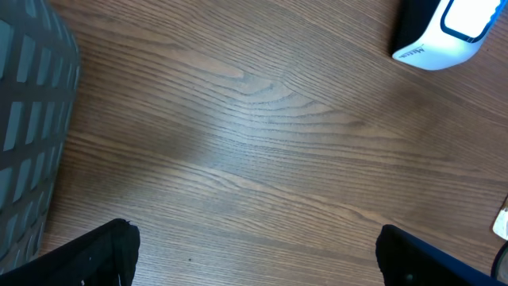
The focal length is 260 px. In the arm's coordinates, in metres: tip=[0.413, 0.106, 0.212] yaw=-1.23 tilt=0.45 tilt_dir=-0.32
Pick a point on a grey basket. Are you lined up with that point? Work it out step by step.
Grey basket: pixel (40, 94)
Going straight down, the gripper lands at: (201, 153)
Offset right in the picture ~ -0.111 m
Offset up in the picture ~ 0.055 m
Picture right, in the arm's axes = (cos(yaw), sin(yaw)) = (cos(-1.23), sin(-1.23)) = (0.334, -0.942)
Picture up, in the arm's axes = (-sin(yaw), cos(yaw)) = (0.942, 0.334)
Move = offset right * picture right + offset up * picture up = -0.111 * (0.334, -0.942) + 0.055 * (0.942, 0.334) = (0.015, 0.123) m
New position = tip + move = (0.413, 0.106) + (0.015, 0.123) = (0.428, 0.229) m
Length of the move = sqrt(0.015**2 + 0.123**2) = 0.124 m
Lined up (within 0.02 m)? 0.124 >= 0.02, so no
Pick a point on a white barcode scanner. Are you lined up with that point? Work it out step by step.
White barcode scanner: pixel (445, 26)
Going straight down, the gripper lands at: (201, 153)
Offset right in the picture ~ 0.276 m
Offset up in the picture ~ 0.152 m
Picture right, in the arm's axes = (cos(yaw), sin(yaw)) = (cos(-1.23), sin(-1.23)) = (0.334, -0.942)
Picture up, in the arm's axes = (-sin(yaw), cos(yaw)) = (0.942, 0.334)
Move = offset right * picture right + offset up * picture up = 0.276 * (0.334, -0.942) + 0.152 * (0.942, 0.334) = (0.235, -0.209) m
New position = tip + move = (0.413, 0.106) + (0.235, -0.209) = (0.648, -0.103) m
Length of the move = sqrt(0.235**2 + (-0.209)**2) = 0.314 m
Lined up (within 0.02 m)? 0.314 >= 0.02, so no
